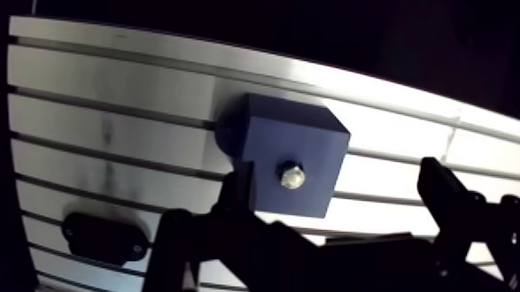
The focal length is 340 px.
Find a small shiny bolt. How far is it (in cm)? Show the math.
Position in the image: (292, 175)
Edges: (281, 177), (305, 177)
Span in pixels = 305 - 281 = 24 px
Physical span ~ 1.7 cm
Distance = focal length * physical span / span in pixels = 340 * 1.7 / 24 = 24.1 cm
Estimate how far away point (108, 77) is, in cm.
27.6
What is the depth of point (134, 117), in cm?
29.1
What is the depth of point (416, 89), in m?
0.312
